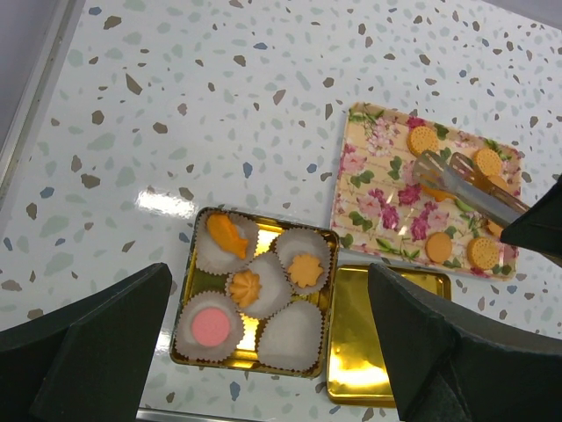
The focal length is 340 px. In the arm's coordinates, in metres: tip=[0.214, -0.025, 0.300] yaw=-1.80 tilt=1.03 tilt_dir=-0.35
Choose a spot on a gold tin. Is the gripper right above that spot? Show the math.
Gold tin: pixel (357, 378)
Going straight down, the gripper lands at: (234, 273)
Offset right in the picture ≈ 0.163 m
Offset up in the picture ≈ -0.135 m
Picture right, in the arm's axes = (cos(yaw), sin(yaw)) = (cos(-1.80), sin(-1.80)) = (-0.227, -0.974)
Picture up, in the arm's axes = (-sin(yaw), cos(yaw)) = (0.974, -0.227)
Move = offset right × picture right + offset up × picture up = 0.163 × (-0.227, -0.974) + (-0.135) × (0.974, -0.227) = (-0.168, -0.128) m
New position = tip + move = (0.214, -0.025) + (-0.168, -0.128) = (0.046, -0.153) m
Distance to move = √((-0.168)² + (-0.128)²) = 0.211 m
Lined up (within 0.02 m)? 0.211 ≥ 0.02, so no
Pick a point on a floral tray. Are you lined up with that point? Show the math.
Floral tray: pixel (383, 214)
Going straight down, the gripper lands at: (234, 273)
Offset right in the picture ≈ 0.206 m
Offset up in the picture ≈ 0.081 m
Picture right, in the arm's axes = (cos(yaw), sin(yaw)) = (cos(-1.80), sin(-1.80)) = (-0.227, -0.974)
Picture up, in the arm's axes = (-sin(yaw), cos(yaw)) = (0.974, -0.227)
Move = offset right × picture right + offset up × picture up = 0.206 × (-0.227, -0.974) + 0.081 × (0.974, -0.227) = (0.032, -0.219) m
New position = tip + move = (0.214, -0.025) + (0.032, -0.219) = (0.246, -0.244) m
Distance to move = √(0.032² + (-0.219)²) = 0.221 m
Lined up (within 0.02 m)? 0.221 ≥ 0.02, so no
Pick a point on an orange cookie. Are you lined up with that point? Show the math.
Orange cookie: pixel (437, 245)
Going straight down, the gripper lands at: (234, 273)
Offset right in the picture ≈ 0.286 m
Offset up in the picture ≈ 0.038 m
Picture right, in the arm's axes = (cos(yaw), sin(yaw)) = (cos(-1.80), sin(-1.80)) = (-0.227, -0.974)
Picture up, in the arm's axes = (-sin(yaw), cos(yaw)) = (0.974, -0.227)
Move = offset right × picture right + offset up × picture up = 0.286 × (-0.227, -0.974) + 0.038 × (0.974, -0.227) = (-0.028, -0.287) m
New position = tip + move = (0.214, -0.025) + (-0.028, -0.287) = (0.186, -0.312) m
Distance to move = √((-0.028)² + (-0.287)²) = 0.288 m
Lined up (within 0.02 m)? 0.288 ≥ 0.02, so no
